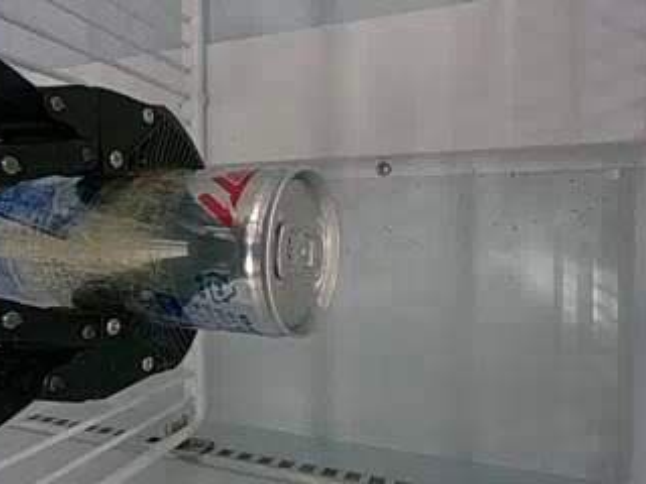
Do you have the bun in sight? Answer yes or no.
No.
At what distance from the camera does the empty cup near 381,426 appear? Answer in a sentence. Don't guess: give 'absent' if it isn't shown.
absent
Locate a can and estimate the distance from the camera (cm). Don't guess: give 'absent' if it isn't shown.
138,243, 13 cm
